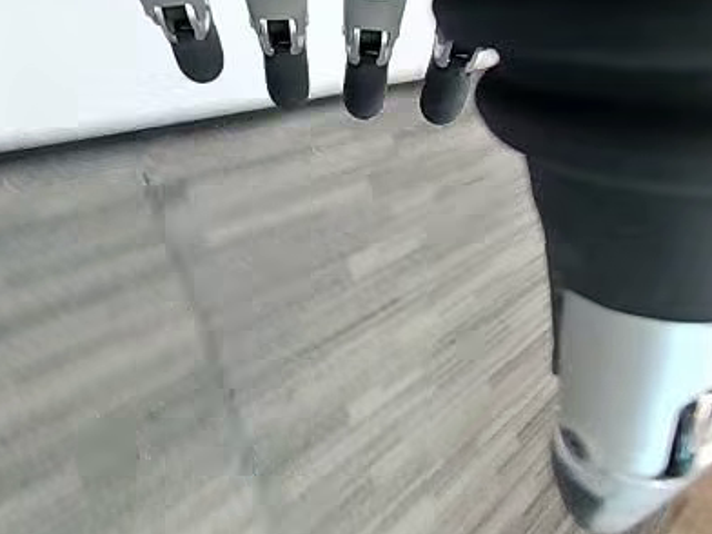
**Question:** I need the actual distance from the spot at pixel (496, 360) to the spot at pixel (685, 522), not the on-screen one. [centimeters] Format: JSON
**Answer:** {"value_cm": 71.1}

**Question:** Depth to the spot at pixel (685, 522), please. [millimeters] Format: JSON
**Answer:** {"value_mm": 1372}

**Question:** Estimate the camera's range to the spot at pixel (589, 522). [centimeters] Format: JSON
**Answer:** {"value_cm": 9.8}

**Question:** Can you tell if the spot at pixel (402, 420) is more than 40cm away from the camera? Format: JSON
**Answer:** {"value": true}

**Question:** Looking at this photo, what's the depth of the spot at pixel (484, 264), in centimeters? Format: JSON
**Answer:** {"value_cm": 107.7}

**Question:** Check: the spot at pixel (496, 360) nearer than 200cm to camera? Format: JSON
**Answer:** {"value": true}

